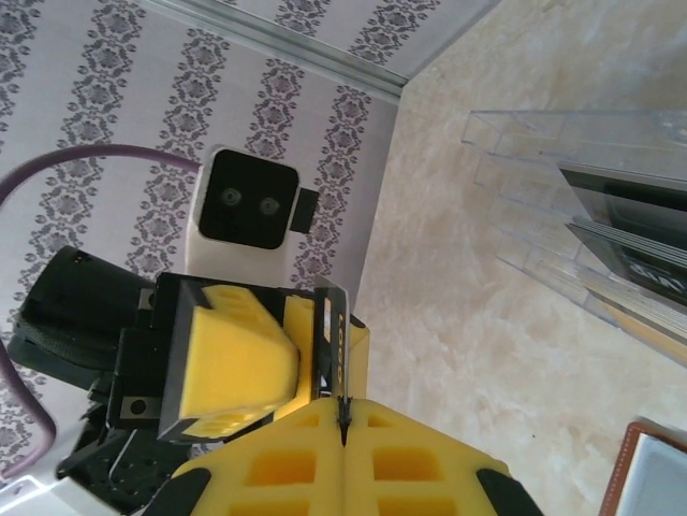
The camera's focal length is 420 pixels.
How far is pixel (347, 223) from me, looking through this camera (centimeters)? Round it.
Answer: I'd say 78 cm.
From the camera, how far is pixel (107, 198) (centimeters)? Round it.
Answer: The depth is 66 cm.
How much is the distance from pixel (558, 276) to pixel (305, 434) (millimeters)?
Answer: approx 298 mm
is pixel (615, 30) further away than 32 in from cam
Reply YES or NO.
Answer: NO
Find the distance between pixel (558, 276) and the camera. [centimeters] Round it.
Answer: Depth: 32 cm.
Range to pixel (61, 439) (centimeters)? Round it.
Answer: 29 cm or so.
